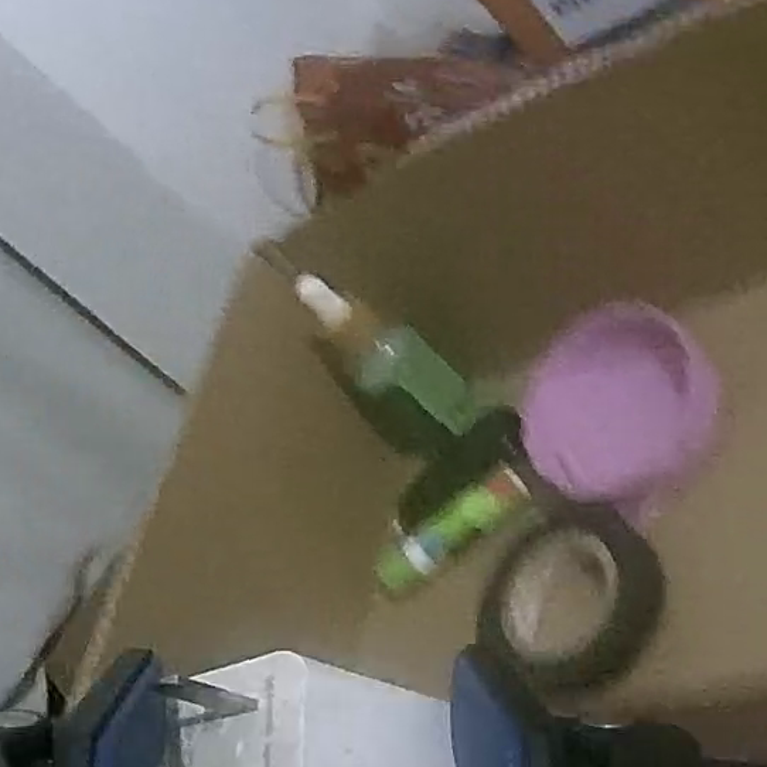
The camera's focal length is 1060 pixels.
Query: If the camera photo were rotated 180 degrees, which side of the white plug adapter would the dark-lidded jar appear on: left or right?
Result: Left
Query: If I tell a helper to swap the white plug adapter with the dark-lidded jar, in which direction would they carry the white plug adapter across the image, right or left?
Result: Right
Query: If you set aside whichever of the purple cup and the white plug adapter is farther from the camera, is the purple cup what remains?
Result: No
Query: Pushed sideways the long way to the frame's border, which border does the purple cup hit, right or left?
Result: Left
Query: If air were blown at the purple cup from the photo's middle outward, which way would the purple cup be pushed, left or right?
Result: Right
Query: A robot ignoring depth compares the image sizes of the white plug adapter and the purple cup. Would it underestimate or overestimate the true size of the white plug adapter relative to the purple cup?
Result: Overestimate
